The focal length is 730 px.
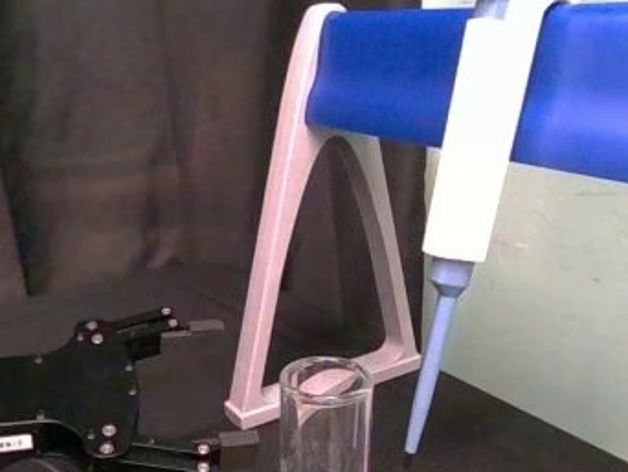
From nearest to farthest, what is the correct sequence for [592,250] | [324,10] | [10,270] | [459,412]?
1. [324,10]
2. [459,412]
3. [10,270]
4. [592,250]

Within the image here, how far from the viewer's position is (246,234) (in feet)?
2.79

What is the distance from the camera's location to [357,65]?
430 mm

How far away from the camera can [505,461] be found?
1.544ft

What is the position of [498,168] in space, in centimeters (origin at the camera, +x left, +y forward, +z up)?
(-8.0, 32.3, 2.9)

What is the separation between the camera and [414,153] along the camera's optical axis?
909mm

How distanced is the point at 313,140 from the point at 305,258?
0.47 m

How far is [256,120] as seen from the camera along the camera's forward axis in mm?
819

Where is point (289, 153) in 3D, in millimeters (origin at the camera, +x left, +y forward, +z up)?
(17, 472, 53)

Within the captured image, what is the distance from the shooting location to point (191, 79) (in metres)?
0.78

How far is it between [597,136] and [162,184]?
568 mm

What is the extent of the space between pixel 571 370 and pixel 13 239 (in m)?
0.63

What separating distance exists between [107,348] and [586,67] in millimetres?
249

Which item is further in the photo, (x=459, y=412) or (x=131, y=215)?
(x=131, y=215)

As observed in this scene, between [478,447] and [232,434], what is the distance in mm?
221

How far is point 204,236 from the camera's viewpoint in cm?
84.0

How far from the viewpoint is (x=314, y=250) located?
948 mm

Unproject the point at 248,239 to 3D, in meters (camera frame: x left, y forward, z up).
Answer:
(0.077, 0.851, -0.005)

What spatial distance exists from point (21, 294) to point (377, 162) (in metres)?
0.42

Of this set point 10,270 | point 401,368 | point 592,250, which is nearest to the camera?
point 401,368

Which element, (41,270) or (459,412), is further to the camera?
(41,270)

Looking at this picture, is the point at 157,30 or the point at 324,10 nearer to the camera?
the point at 324,10

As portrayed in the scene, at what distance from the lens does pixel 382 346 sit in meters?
0.61
